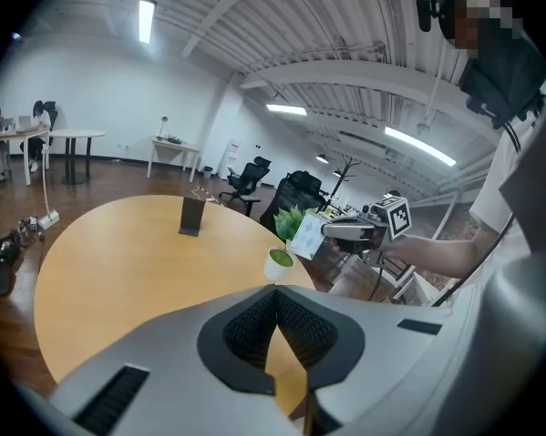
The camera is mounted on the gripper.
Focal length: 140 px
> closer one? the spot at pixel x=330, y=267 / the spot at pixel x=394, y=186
the spot at pixel x=330, y=267
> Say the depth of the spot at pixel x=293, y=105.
11.6 ft
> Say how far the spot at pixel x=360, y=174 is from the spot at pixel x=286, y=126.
11.4 ft
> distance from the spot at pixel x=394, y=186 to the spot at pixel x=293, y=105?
15.0 ft
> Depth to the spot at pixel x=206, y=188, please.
9.5 ft
